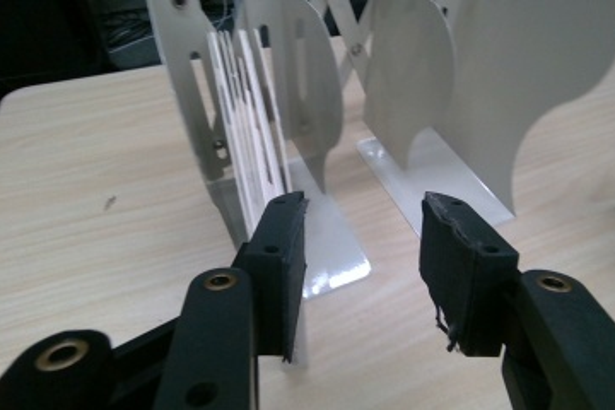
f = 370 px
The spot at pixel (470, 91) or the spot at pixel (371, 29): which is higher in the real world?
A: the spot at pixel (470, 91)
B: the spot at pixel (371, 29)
B
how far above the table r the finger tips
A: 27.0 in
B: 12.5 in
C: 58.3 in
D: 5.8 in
D
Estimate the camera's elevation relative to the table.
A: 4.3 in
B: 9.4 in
B
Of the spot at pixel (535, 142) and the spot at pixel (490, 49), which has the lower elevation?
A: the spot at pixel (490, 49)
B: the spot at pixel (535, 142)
B
